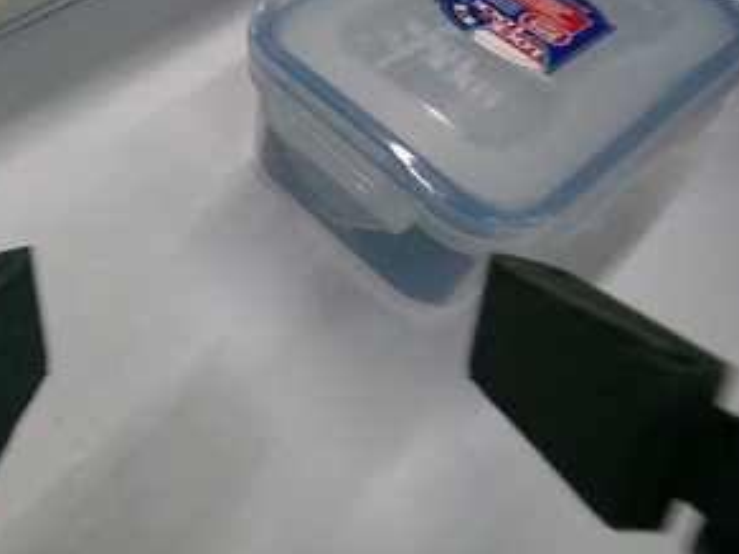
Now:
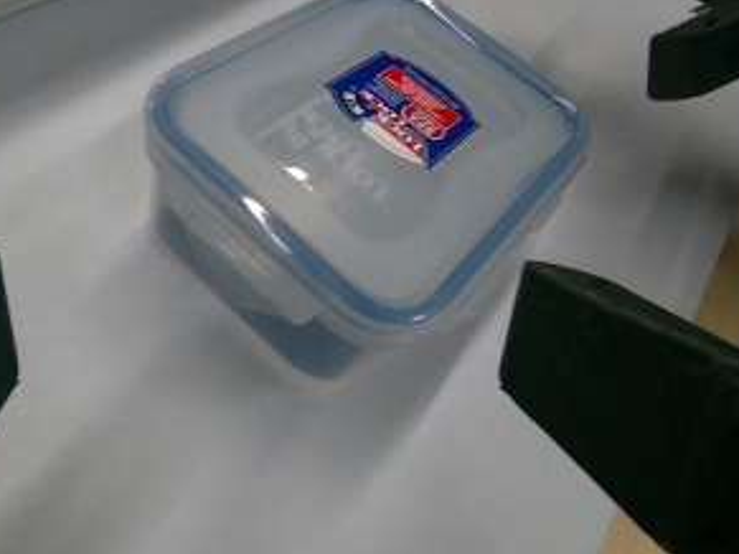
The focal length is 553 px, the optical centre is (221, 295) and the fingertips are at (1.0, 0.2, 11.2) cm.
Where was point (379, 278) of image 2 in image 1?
[490, 182]
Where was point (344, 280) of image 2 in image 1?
[449, 184]
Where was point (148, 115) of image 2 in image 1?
[250, 38]
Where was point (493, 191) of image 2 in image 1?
[628, 95]
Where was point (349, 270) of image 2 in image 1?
[455, 175]
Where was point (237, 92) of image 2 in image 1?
[341, 10]
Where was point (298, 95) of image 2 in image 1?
[404, 9]
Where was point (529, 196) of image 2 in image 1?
[675, 100]
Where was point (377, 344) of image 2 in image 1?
[489, 250]
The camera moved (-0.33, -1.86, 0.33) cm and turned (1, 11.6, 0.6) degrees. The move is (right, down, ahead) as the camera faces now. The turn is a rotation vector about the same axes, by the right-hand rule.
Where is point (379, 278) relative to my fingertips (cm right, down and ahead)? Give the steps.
In image 1: (490, 182)
Lens distortion: small
Corrected for the turn = (490, 182) rotated by (-1, -11.6, -0.6) degrees = (361, 198)
Parallax in y = 198 - 278 = -80 px
Pixels from centre = 198 - 295 = -97 px
Depth = (focal length × move down - pixels from centre × move ahead) / parallax = (553 × (-1.86) - (-97) × 0.33) / (-80) = (-1028.58 - (-32.01)) / (-80) = -996.57 / (-80) = 12.5 cm
Right of the camera = (x - centre x) × depth / focal length = (379 - 221) × 12.5 / 553 = 3.6 cm
Down from the camera = (y - centre y) × depth / focal length = (278 - 295) × 12.5 / 553 = -0.4 cm
From the fingertips = (right, down, depth) - fingertips = (3.6, -0.4, 12.5) - (1.0, 0.2, 11.2) = (2.6, -0.6, 1.3) cm
If I closed now, would that point be between the fingertips? maybe
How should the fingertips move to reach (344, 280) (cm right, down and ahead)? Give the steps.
In image 1: (449, 184)
Lens distortion: small
Corrected for the turn = (449, 184) rotated by (-1, -11.6, -0.6) degrees = (325, 199)
Parallax in y = 199 - 280 = -81 px
Pixels from centre = 199 - 295 = -96 px
Depth = (focal length × move down - pixels from centre × move ahead) / parallax = (553 × (-1.86) - (-96) × 0.33) / (-81) = (-1028.58 - (-31.68)) / (-81) = -996.9 / (-81) = 12.3 cm
Right of the camera = (x - centre x) × depth / focal length = (344 - 221) × 12.3 / 553 = 2.7 cm
Down from the camera = (y - centre y) × depth / focal length = (280 - 295) × 12.3 / 553 = -0.3 cm
From the fingertips = (right, down, depth) - fingertips = (2.7, -0.3, 12.3) - (1.0, 0.2, 11.2) = (1.7, -0.5, 1.1) cm
If I closed now, would that point be between the fingertips? maybe
